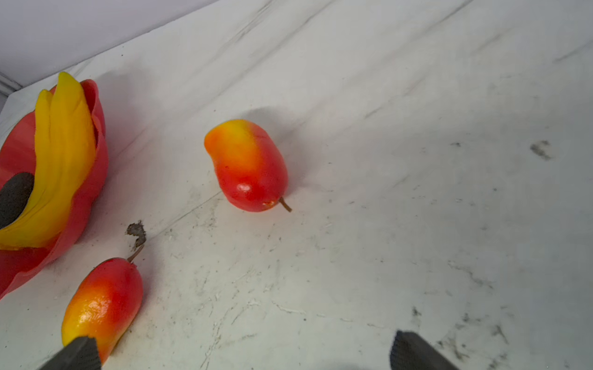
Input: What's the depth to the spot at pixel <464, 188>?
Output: I'd estimate 19.8 centimetres.
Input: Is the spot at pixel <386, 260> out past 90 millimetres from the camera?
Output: yes
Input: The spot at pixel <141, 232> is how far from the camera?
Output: About 28.1 centimetres from the camera.
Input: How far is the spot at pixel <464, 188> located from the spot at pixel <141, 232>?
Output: Roughly 25.8 centimetres.
